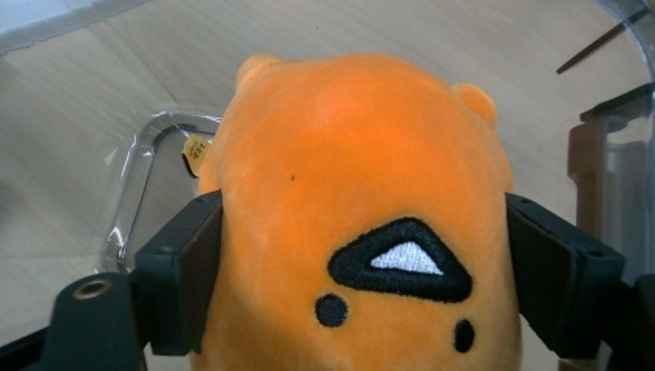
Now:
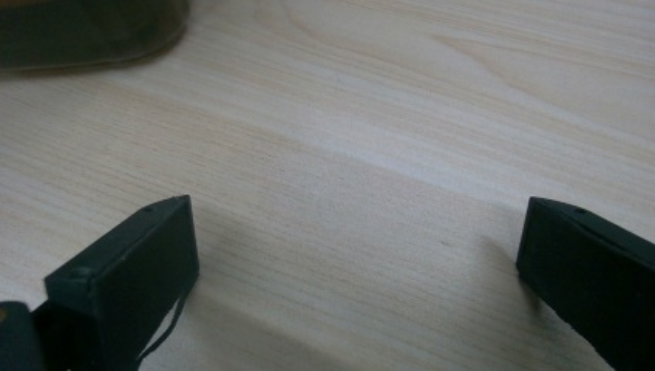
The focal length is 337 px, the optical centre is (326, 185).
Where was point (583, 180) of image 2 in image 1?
out of view
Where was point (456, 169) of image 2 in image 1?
out of view
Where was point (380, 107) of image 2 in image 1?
out of view
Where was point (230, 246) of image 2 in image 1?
out of view
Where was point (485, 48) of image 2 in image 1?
out of view
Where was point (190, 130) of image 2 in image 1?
out of view
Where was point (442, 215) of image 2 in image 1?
out of view
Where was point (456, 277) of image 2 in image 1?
out of view
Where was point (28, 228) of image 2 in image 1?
out of view
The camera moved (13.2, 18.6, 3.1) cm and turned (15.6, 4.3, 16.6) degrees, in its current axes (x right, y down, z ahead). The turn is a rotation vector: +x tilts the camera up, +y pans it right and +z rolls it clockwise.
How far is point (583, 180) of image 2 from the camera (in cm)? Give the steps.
Match in image 1: out of view, so can't triangulate
Depth ≈ 11.1 cm
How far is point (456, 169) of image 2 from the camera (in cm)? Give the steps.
Match in image 1: out of view, so can't triangulate
Depth ≈ 11.3 cm
